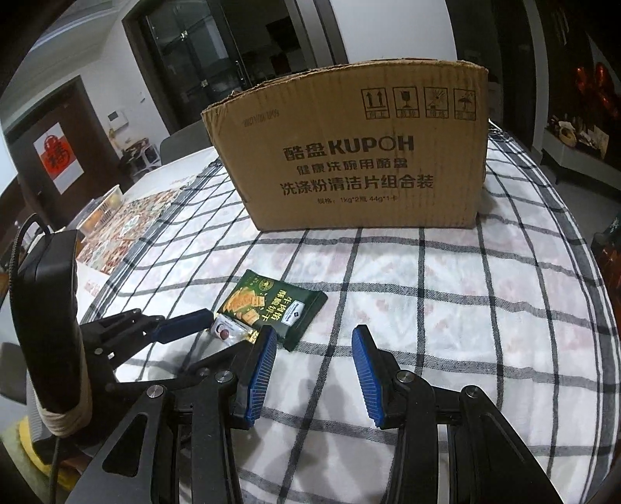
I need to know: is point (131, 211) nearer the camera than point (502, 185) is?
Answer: nope
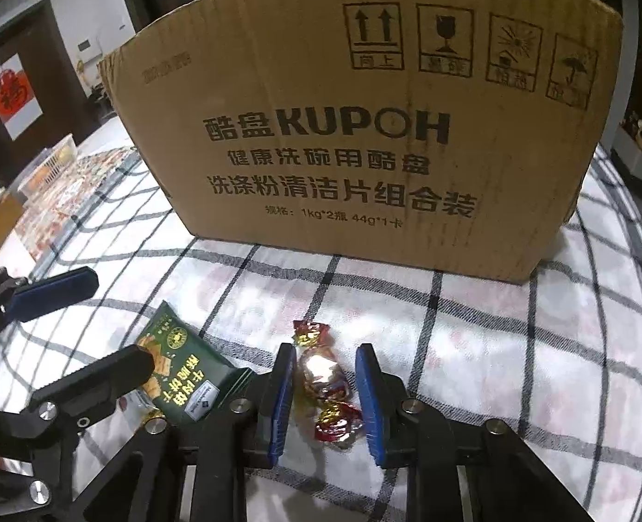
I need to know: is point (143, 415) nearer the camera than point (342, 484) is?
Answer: nope
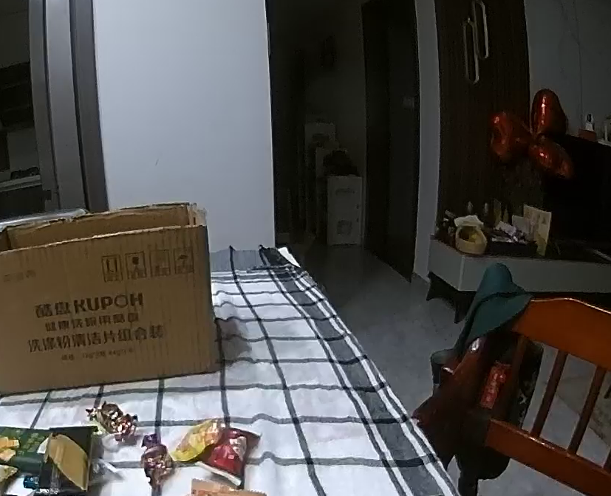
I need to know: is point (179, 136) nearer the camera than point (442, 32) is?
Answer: yep
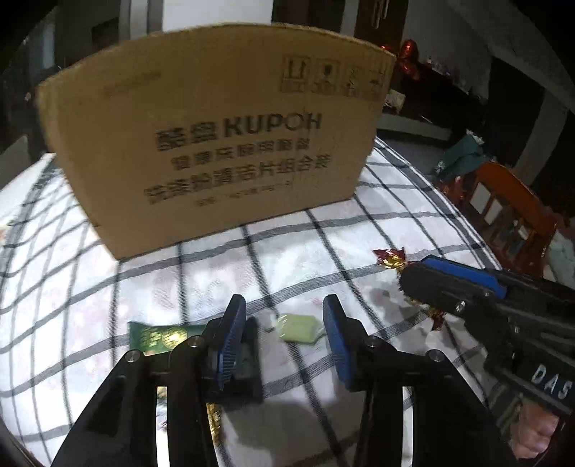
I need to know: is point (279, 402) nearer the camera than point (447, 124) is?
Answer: yep
